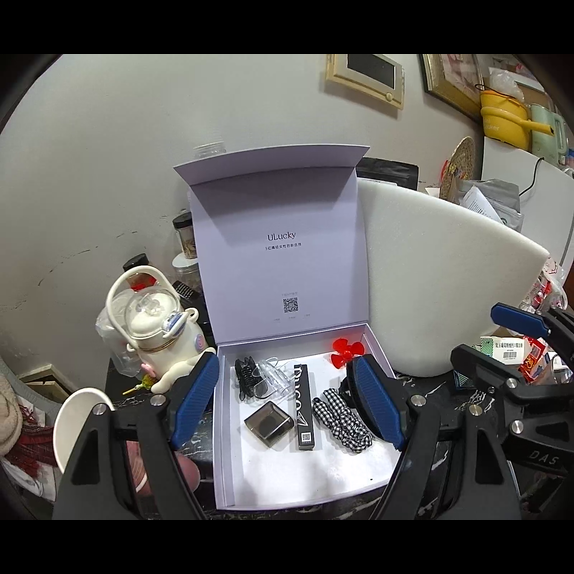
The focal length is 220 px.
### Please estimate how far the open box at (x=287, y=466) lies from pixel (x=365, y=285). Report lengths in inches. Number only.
10.3

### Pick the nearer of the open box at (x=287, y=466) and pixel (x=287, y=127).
open box at (x=287, y=466)

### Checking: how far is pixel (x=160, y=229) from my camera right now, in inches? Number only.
15.2

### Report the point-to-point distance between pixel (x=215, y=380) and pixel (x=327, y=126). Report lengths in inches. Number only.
20.0

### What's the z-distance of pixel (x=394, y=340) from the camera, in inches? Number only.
11.0

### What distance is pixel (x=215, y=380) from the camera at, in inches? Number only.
4.1

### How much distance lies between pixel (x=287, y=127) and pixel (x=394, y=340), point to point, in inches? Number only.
17.2

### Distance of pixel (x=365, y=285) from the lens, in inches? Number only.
11.5

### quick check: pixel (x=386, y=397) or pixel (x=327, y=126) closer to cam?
pixel (x=386, y=397)

